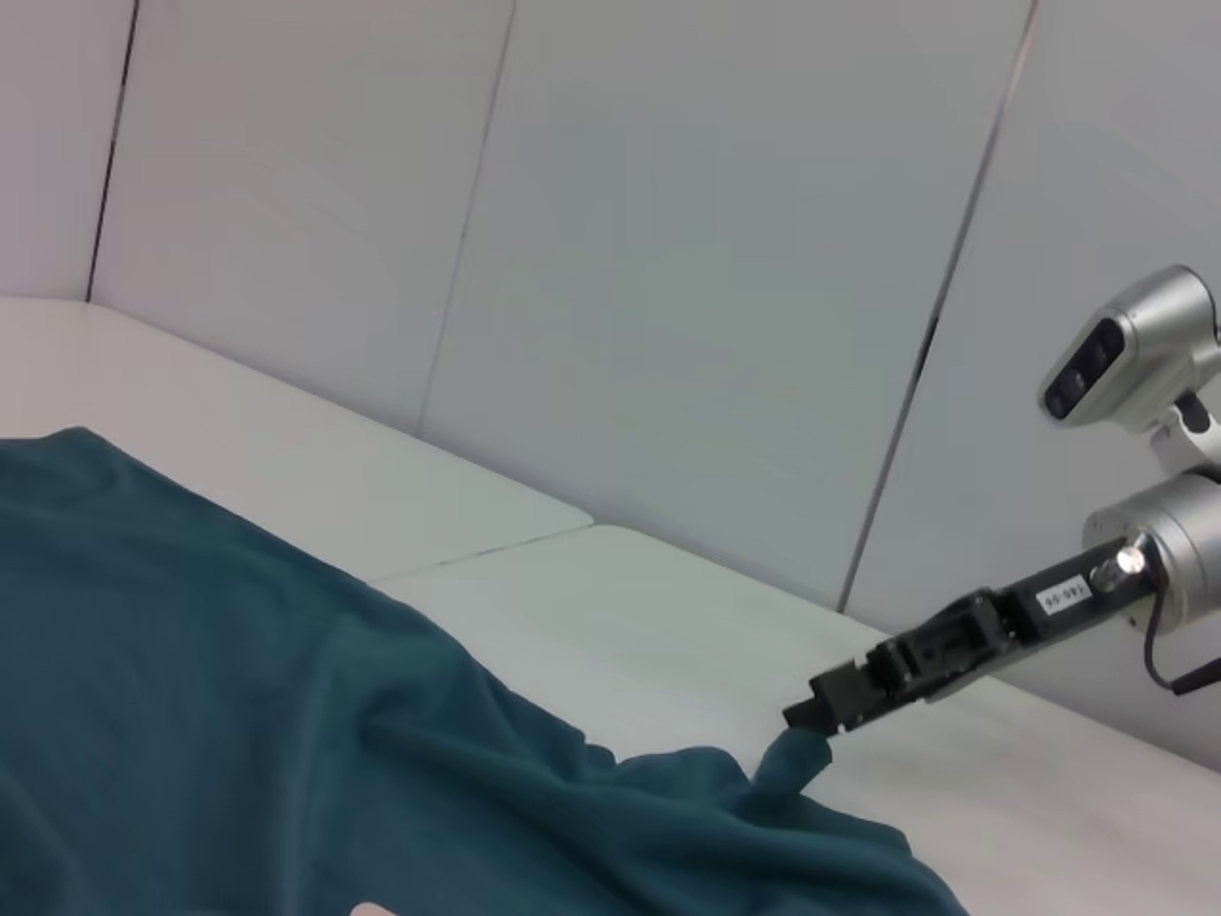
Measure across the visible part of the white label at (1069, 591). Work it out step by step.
Actual size ≈ 2.2 cm
Edges: (1042, 606), (1087, 583)
Size in pixels = sqrt((1087 - 1042)^2 + (606 - 583)^2) = 51 px
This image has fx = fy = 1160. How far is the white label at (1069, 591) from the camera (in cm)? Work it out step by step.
Depth = focal length * actual size / size in pixels = 1160 * 2.2 / 51 = 50.0 cm
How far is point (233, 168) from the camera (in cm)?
102.8
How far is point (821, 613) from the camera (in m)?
0.80
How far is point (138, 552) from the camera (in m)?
0.56
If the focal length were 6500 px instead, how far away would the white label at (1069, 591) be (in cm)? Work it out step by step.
Depth = focal length * actual size / size in pixels = 6500 * 2.2 / 51 = 280.4 cm
